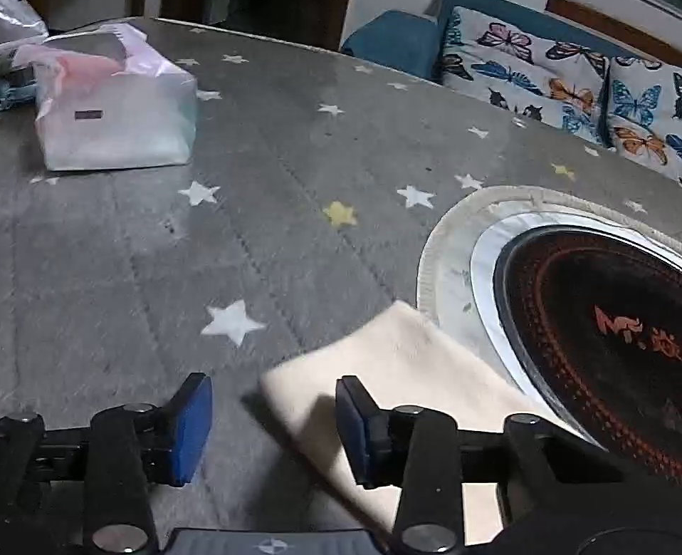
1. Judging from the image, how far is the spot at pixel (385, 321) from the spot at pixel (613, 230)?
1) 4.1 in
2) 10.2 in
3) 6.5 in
2) 10.2 in
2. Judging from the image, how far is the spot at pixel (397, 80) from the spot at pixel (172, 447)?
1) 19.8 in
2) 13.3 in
1) 19.8 in
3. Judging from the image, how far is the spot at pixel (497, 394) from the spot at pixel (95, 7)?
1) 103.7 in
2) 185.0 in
1) 103.7 in
